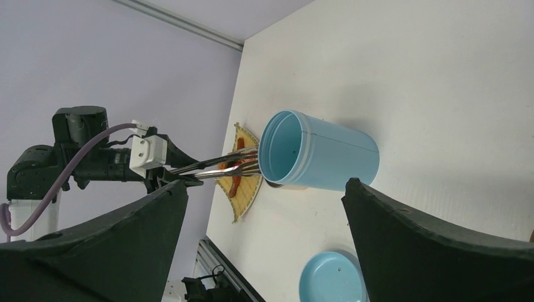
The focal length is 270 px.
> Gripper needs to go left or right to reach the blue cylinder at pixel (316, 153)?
right
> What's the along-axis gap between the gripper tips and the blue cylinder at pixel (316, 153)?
14.2 cm
